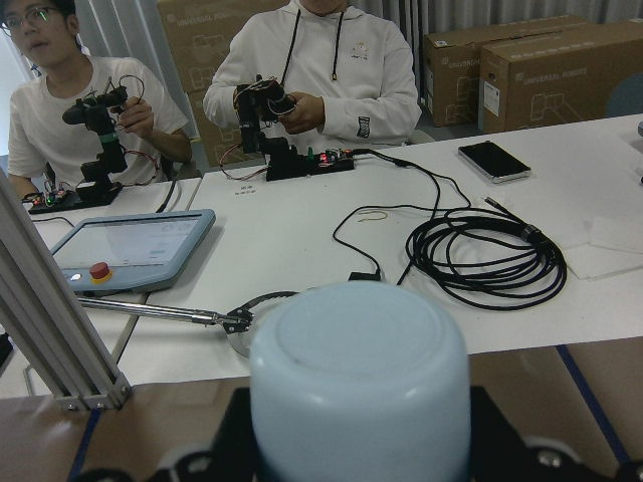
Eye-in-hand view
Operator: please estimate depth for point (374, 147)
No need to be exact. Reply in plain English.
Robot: 131 centimetres, roughly.
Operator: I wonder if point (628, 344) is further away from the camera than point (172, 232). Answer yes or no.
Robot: no
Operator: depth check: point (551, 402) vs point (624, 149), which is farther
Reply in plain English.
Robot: It's point (624, 149).
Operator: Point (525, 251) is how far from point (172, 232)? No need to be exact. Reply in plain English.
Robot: Somewhere around 60 centimetres.
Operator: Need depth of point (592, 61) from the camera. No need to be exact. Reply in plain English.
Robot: 226 centimetres from the camera.
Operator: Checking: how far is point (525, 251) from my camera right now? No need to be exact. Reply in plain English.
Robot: That's 70 centimetres.
